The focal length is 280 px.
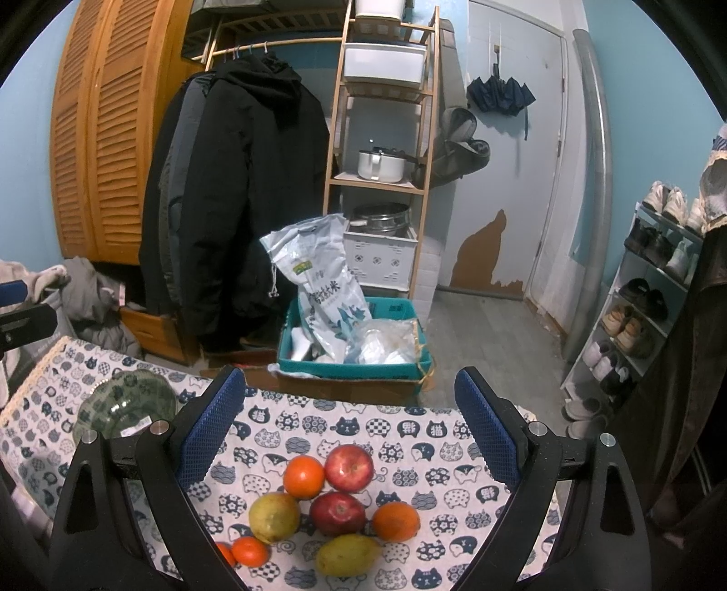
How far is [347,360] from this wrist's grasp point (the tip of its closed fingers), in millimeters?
536

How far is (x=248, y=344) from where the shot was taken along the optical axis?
96.8cm

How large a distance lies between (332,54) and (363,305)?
972mm

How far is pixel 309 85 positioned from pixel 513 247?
1489 mm

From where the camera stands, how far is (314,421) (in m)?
0.434

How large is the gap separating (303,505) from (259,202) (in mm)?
627

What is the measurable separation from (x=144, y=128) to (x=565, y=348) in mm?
2033

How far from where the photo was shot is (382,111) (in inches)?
35.13

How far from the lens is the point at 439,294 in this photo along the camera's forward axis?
5.630 feet

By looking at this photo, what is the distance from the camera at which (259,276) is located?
70.3 centimetres

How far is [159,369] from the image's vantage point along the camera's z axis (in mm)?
472

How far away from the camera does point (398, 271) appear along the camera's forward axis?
0.834 metres

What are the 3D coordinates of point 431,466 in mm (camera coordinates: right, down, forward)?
(130, 279, 379)

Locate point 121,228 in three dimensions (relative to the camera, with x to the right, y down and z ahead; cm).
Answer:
(-77.8, -22.1, 69.4)

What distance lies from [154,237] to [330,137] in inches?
22.41

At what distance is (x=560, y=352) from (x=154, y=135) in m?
2.008

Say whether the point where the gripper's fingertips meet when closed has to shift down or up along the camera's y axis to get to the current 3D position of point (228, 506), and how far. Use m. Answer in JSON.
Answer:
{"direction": "down", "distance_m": 0.261}

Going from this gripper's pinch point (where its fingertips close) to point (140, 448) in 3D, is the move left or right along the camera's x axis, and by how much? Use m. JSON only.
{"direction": "left", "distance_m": 0.063}

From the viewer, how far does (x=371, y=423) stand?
1.436ft

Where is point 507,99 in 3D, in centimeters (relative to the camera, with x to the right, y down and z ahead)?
(81.2, -101.3, 102.7)

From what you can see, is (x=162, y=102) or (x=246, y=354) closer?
(x=162, y=102)

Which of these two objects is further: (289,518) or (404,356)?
(404,356)

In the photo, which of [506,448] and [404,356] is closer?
[506,448]

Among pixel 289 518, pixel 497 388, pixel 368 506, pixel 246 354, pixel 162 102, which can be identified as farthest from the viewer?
pixel 497 388

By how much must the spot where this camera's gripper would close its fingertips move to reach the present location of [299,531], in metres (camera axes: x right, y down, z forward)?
(-0.072, 0.286, 0.145)

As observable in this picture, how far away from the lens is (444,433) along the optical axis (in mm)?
422

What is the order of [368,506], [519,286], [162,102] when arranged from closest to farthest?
[368,506] → [162,102] → [519,286]
